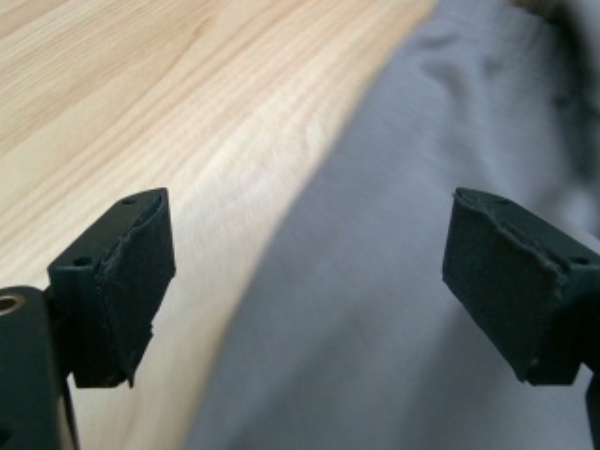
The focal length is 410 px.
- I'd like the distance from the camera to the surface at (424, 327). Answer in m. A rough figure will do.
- 0.13 meters
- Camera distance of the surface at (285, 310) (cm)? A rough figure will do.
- 13 centimeters
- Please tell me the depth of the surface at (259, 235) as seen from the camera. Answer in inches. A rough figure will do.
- 5 inches
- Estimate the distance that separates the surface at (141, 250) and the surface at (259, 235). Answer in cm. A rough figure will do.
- 6 centimeters
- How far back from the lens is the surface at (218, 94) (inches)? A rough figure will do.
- 6 inches
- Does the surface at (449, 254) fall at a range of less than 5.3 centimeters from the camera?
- no
